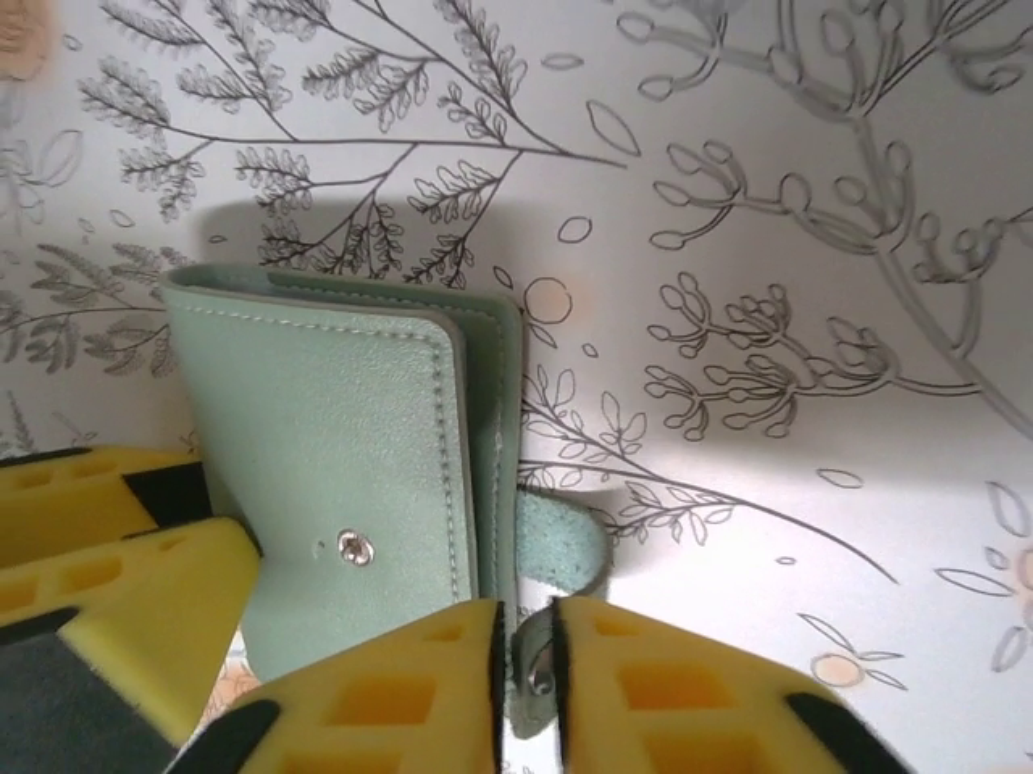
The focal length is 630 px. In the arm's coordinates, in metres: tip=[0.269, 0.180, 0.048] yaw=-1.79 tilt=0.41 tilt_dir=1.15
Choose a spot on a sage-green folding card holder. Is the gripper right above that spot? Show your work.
Sage-green folding card holder: at (357, 402)
Going straight down, the gripper lands at: (601, 501)
Error right in the picture ≈ -0.037 m
Error up in the picture ≈ 0.025 m
Picture right, in the arm's axes = (cos(yaw), sin(yaw)) = (cos(-1.79), sin(-1.79)) = (-0.217, -0.976)
Picture up, in the arm's axes = (-sin(yaw), cos(yaw)) = (0.976, -0.217)
Move = error right × picture right + error up × picture up = -0.037 × (-0.217, -0.976) + 0.025 × (0.976, -0.217) = (0.032, 0.031) m
New position = tip + move = (0.269, 0.180) + (0.032, 0.031) = (0.301, 0.211) m
Length of the move = √(0.032² + 0.031²) = 0.045 m
Lined up (within 0.02 m)? 0.045 ≥ 0.02, so no
